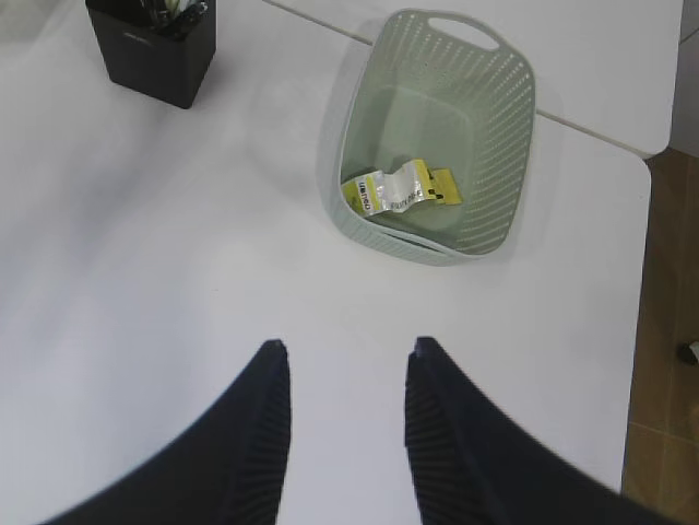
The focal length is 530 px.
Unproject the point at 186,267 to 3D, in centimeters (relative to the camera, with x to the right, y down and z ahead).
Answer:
(-14.1, 2.1, 45.6)

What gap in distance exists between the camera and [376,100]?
0.537m

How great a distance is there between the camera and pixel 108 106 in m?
0.480

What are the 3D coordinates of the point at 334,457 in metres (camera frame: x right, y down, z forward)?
(-0.014, 0.176, 0.440)

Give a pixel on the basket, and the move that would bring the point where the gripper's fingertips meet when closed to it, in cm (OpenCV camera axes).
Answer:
[482, 108], offset (13.2, -15.9, 41.8)

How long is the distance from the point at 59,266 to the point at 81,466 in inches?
6.09

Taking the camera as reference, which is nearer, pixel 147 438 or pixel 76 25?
pixel 147 438

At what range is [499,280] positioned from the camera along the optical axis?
0.516 m

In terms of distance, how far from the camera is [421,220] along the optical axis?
0.510 meters

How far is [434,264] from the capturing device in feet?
1.604

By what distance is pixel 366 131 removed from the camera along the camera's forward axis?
0.526 m

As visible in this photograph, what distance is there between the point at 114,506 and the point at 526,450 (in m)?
0.054

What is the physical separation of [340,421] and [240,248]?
0.170 metres

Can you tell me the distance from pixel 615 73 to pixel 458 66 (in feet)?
0.735

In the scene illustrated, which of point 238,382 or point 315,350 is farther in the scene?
point 315,350

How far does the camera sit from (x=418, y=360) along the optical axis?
10.6 cm

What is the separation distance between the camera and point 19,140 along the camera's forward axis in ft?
1.494
